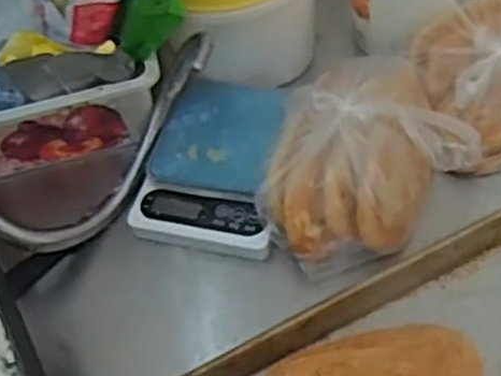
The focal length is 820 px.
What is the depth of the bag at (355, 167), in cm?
71.9
